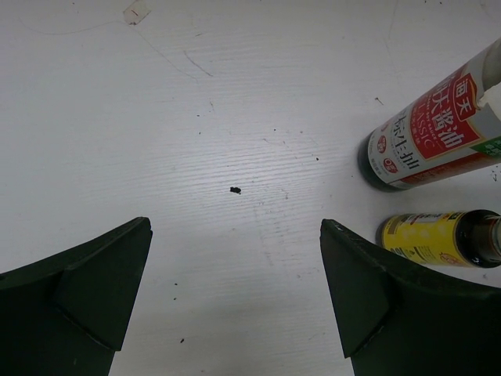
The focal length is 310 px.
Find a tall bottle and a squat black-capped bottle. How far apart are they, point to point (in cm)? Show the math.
Tall bottle: at (444, 136), depth ~ 18.5 cm
Squat black-capped bottle: at (463, 238), depth ~ 18.9 cm
Offset in the image plane ~ 6.4 cm
Depth offset = 18.9 - 18.5 = 0.4 cm
Total distance = sqrt(offset in the image plane**2 + depth offset**2) = sqrt(6.4**2 + 0.4**2) = 6.4 cm
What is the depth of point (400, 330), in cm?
7.3
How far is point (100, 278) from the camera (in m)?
0.10
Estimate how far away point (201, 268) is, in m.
0.28
